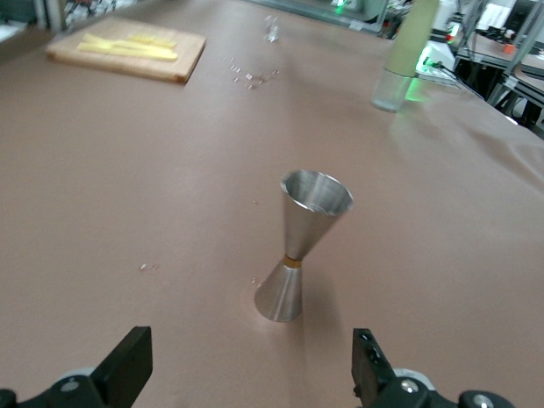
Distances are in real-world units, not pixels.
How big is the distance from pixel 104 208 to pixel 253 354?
20.4cm

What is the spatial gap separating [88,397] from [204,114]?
500mm

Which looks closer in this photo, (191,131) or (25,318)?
(25,318)

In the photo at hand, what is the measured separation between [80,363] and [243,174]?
27.4 centimetres

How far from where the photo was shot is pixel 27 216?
305mm

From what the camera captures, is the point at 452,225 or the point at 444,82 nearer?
the point at 452,225

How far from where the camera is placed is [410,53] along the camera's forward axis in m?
0.70

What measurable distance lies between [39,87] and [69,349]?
0.45m

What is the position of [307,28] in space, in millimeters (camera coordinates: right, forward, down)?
(155, 1475, -766)

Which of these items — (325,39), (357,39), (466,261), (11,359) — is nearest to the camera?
(11,359)

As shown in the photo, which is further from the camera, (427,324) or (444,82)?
(444,82)

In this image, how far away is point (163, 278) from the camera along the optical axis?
284 millimetres

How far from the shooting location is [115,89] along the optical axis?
55.5 cm

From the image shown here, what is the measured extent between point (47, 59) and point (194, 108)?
11.19 inches

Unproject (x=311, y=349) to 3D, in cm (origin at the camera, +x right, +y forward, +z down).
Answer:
(3.0, 26.0, 11.2)

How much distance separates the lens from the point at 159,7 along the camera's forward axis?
116.6 cm

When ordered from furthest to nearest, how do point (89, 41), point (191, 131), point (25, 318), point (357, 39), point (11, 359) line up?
point (357, 39)
point (89, 41)
point (191, 131)
point (25, 318)
point (11, 359)

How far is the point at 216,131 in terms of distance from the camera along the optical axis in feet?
1.69

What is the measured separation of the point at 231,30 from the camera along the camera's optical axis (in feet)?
3.66

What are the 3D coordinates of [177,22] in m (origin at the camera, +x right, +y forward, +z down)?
(-0.290, 1.041, -0.558)

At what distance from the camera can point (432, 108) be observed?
2.897 ft

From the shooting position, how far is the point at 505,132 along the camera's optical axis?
0.85m

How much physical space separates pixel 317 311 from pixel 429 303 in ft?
0.39
